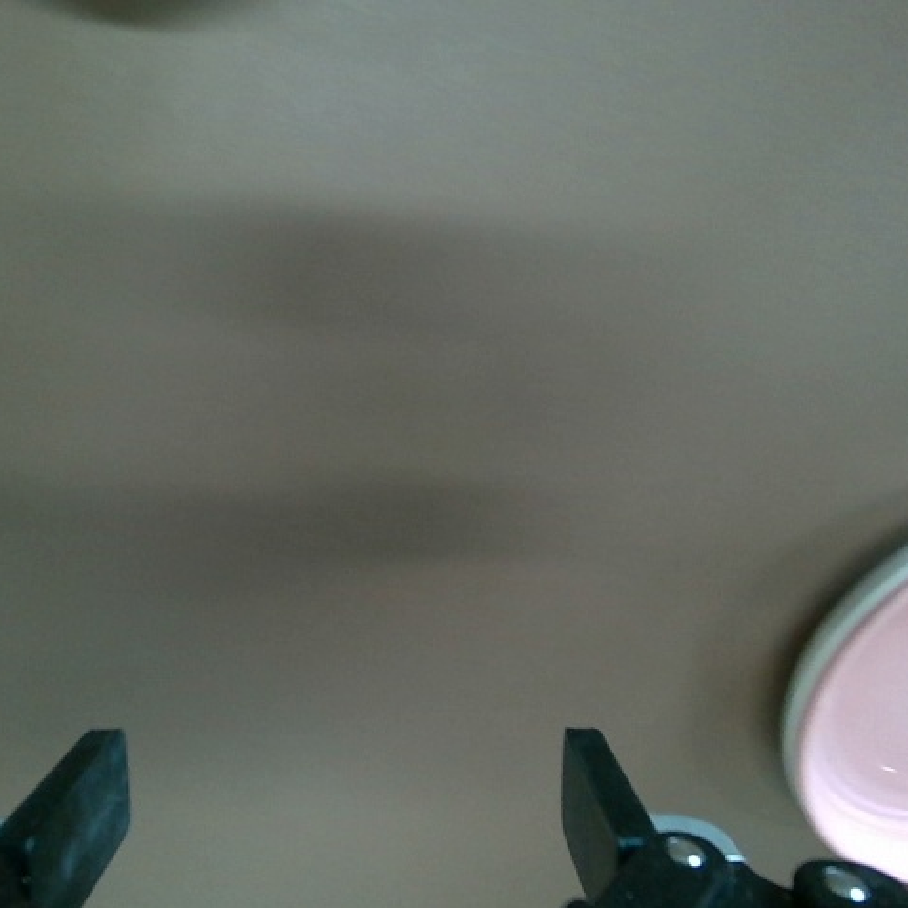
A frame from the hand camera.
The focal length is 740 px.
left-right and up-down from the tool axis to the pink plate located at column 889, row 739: right by 24.0 cm; down by 7.9 cm
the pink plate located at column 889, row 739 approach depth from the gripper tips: 16.9 cm
